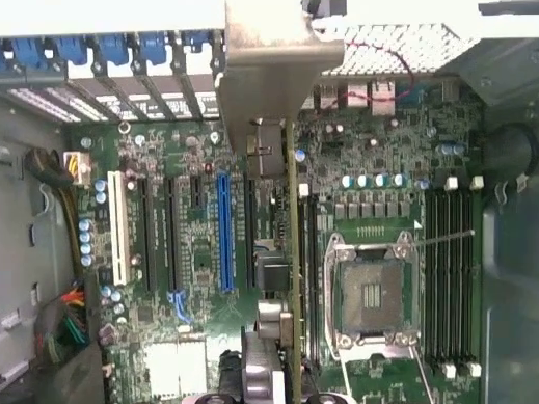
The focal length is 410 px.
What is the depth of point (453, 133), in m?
0.321
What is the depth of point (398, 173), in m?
0.321
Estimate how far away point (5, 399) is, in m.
0.206
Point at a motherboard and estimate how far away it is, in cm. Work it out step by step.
Location: (180, 227)
Opposite edges: (81, 253), (480, 253)
Size in the image = 480 - 81 = 399 px
Actual size ~ 31.6 cm
Depth = focal length * actual size / size in the image = 410 * 31.6 / 399 = 32.5 cm
